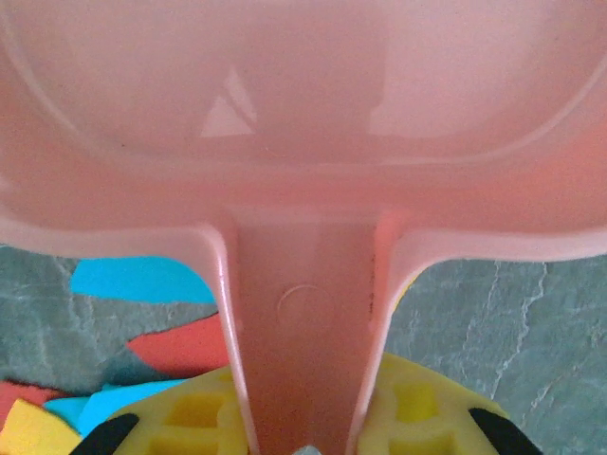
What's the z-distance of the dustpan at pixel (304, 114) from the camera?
8.2 centimetres, roughly.
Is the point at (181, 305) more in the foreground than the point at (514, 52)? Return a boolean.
false
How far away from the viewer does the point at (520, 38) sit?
I'd estimate 7.7 centimetres.
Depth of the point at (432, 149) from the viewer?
The camera is 8.3 centimetres from the point at (432, 149).
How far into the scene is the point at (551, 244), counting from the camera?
The point at (551, 244) sits about 5.2 centimetres away.
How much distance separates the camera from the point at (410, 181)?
Roughly 7.8 centimetres from the viewpoint.
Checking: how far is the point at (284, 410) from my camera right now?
The camera is 6.9 centimetres from the point at (284, 410).
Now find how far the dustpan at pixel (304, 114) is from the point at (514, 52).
They're about 4.6 centimetres apart.
